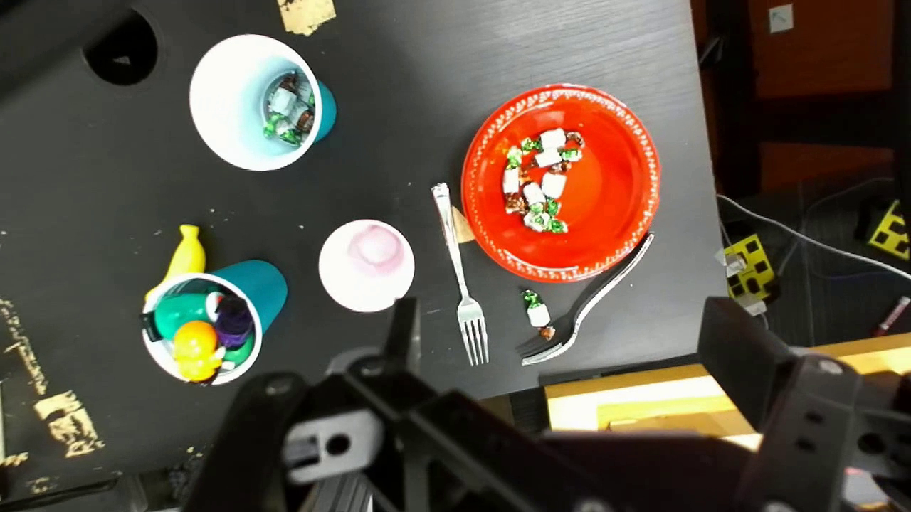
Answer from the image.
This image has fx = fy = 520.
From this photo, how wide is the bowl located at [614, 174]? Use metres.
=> 0.18 meters
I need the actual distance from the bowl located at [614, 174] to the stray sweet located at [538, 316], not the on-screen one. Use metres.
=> 0.16 meters
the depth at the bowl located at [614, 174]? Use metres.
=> 0.50 meters
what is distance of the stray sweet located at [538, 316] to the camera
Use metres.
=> 0.55 meters
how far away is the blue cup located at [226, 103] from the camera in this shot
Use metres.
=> 0.42 meters
